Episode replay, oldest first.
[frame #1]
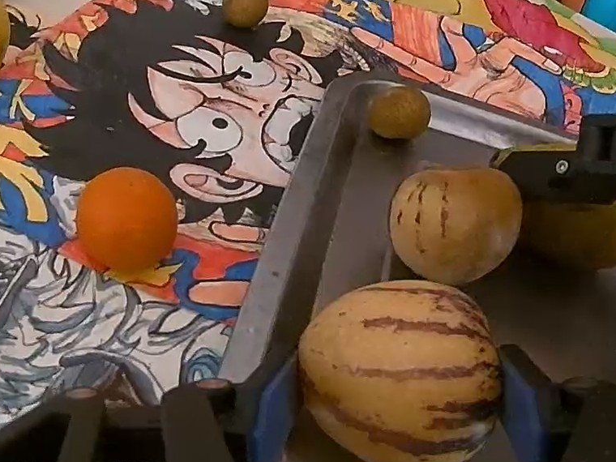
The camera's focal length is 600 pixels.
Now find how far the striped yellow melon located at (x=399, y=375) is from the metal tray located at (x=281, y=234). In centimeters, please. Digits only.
8.9
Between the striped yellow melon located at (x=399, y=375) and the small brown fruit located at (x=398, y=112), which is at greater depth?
small brown fruit
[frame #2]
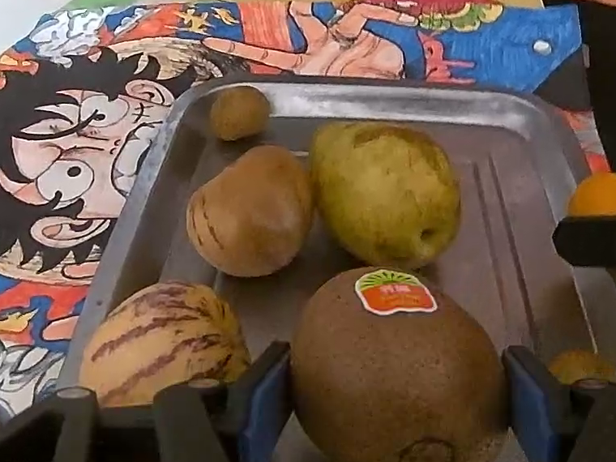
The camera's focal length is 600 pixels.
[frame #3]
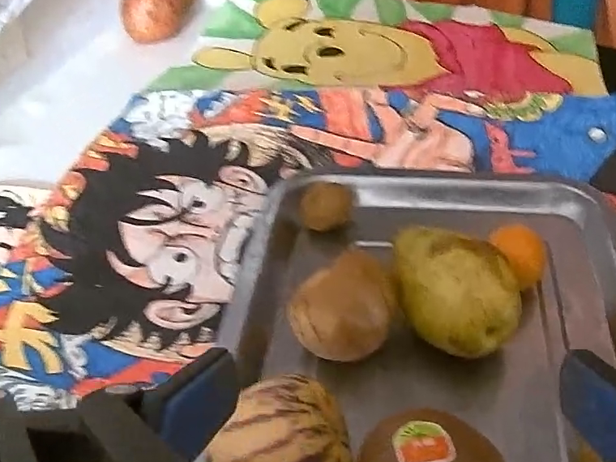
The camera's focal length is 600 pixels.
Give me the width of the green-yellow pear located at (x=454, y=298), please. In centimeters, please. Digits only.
5.1
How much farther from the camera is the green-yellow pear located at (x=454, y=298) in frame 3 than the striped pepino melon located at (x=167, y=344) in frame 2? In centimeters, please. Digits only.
10.4
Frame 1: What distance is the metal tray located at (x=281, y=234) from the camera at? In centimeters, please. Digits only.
19.9
